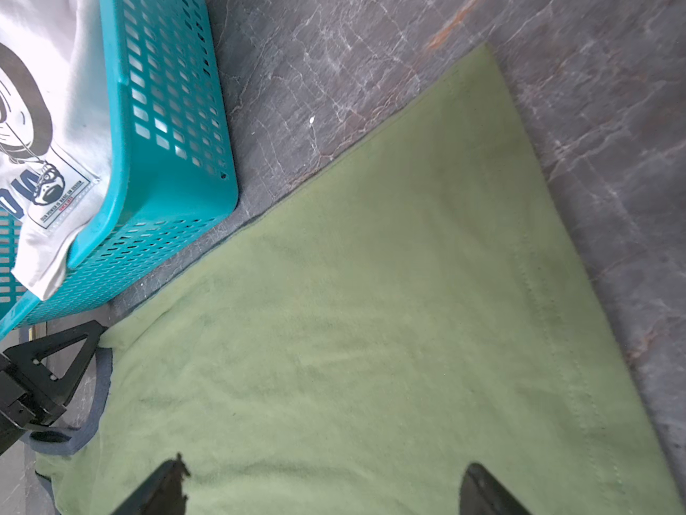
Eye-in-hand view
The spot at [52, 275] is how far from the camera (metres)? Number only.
0.194
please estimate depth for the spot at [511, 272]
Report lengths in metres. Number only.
0.163
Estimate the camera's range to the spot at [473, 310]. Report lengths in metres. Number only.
0.171
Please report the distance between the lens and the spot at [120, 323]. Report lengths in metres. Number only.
0.375
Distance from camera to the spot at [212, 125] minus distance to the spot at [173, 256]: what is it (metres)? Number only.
-0.068
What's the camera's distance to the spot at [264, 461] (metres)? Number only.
0.239
